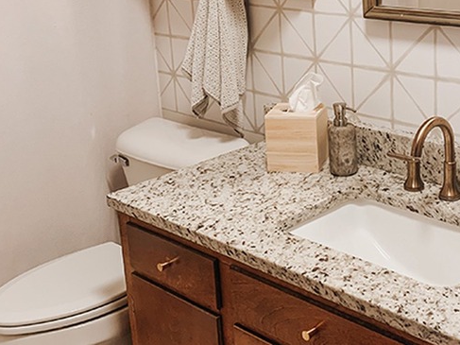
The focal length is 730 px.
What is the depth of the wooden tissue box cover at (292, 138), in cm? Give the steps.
Opposite edges: (287, 103), (287, 172)
Actual size: about 16.4 cm
Size in the image = 172 - 103 = 69 px
Distance = focal length * actual size / size in the image = 730 * 16.4 / 69 = 173.5 cm
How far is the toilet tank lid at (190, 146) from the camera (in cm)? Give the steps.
Opposite edges: (116, 149), (247, 142)
Actual size: about 39.3 cm
Size in the image = sqrt((247 - 116)^2 + (149 - 142)^2) = 131 px
Distance = focal length * actual size / size in the image = 730 * 39.3 / 131 = 219.0 cm
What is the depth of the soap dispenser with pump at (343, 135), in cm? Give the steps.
Opposite edges: (341, 102), (344, 176)
Actual size: about 17.5 cm
Size in the image = sqrt((344 - 341)^2 + (176 - 102)^2) = 74 px
Distance = focal length * actual size / size in the image = 730 * 17.5 / 74 = 172.6 cm
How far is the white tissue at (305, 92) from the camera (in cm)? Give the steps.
Opposite edges: (308, 72), (308, 112)
Actual size: about 9.8 cm
Size in the image = 112 - 72 = 40 px
Distance = focal length * actual size / size in the image = 730 * 9.8 / 40 = 178.9 cm
